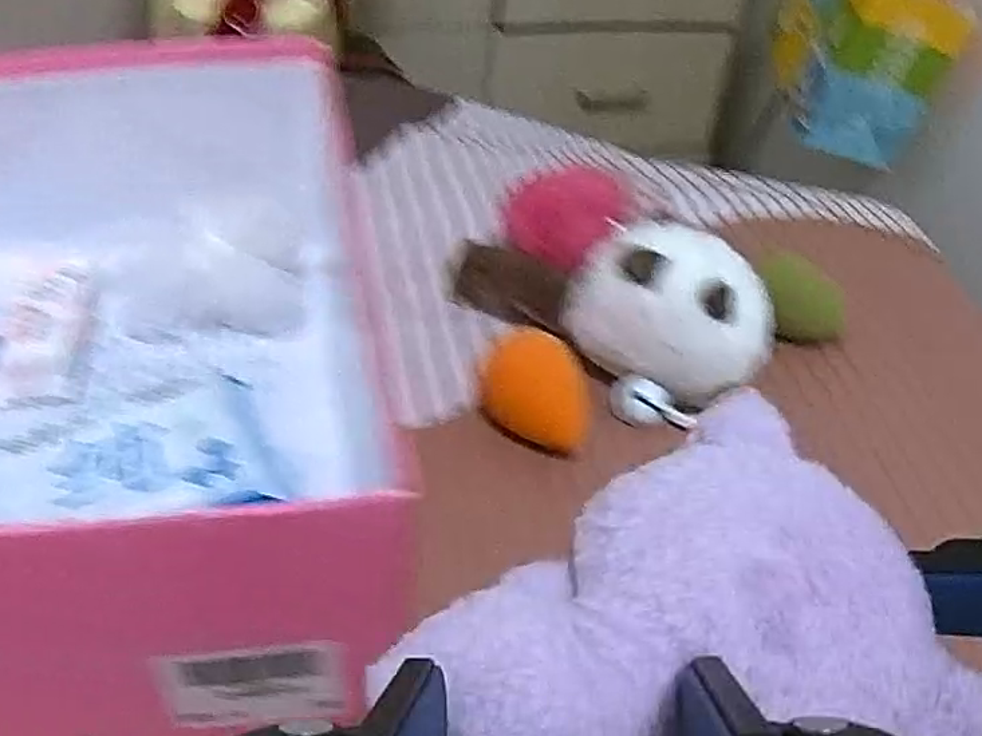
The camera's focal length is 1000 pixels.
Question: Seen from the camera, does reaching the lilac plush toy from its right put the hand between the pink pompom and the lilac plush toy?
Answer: no

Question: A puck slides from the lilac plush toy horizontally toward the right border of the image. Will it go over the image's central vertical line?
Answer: no

